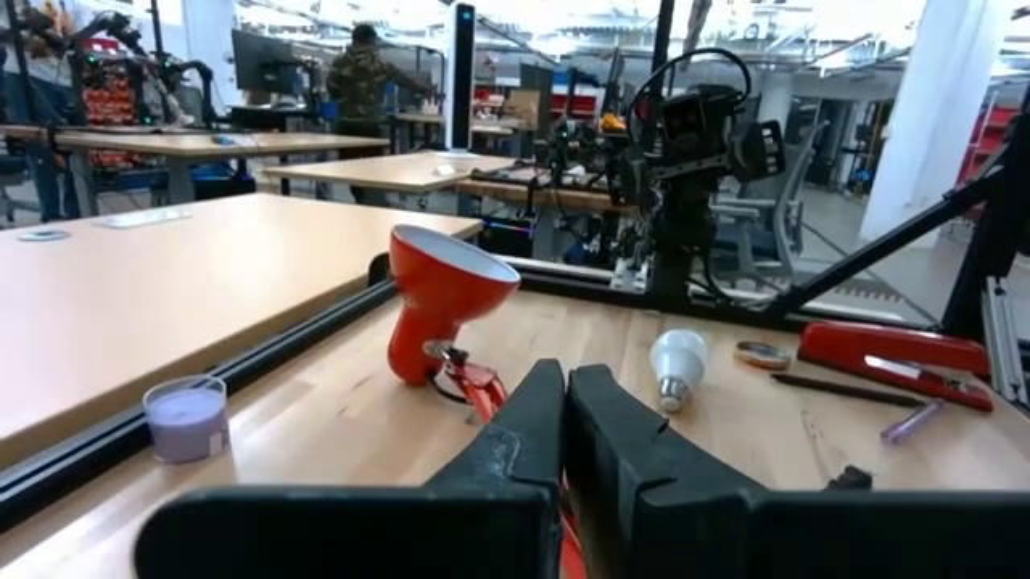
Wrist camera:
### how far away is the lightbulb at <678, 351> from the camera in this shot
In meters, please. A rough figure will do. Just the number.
0.51

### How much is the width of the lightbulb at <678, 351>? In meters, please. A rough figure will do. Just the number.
0.05

